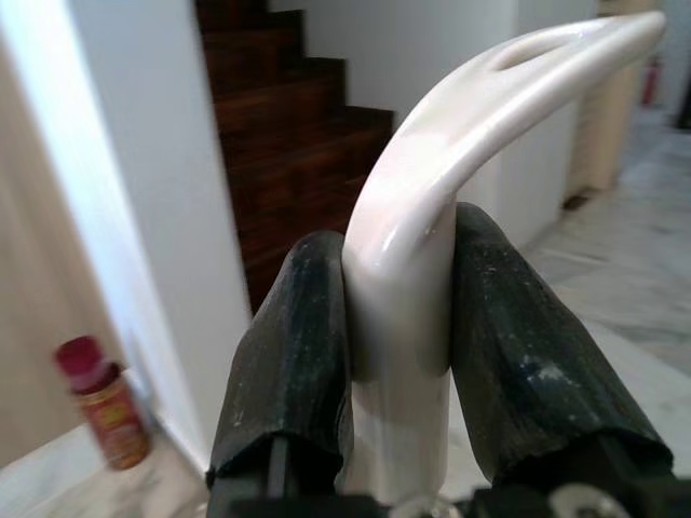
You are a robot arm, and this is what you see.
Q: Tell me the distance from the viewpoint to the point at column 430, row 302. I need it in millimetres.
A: approx. 71 mm
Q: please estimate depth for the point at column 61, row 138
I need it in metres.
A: approx. 0.746 m
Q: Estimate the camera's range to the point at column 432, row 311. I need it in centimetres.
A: approx. 7.2 cm
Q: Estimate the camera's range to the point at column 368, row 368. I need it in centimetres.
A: approx. 7.9 cm
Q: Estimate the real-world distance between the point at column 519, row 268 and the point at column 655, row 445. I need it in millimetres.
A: approx. 43 mm
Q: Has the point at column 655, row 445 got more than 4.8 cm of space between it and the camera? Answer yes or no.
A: yes
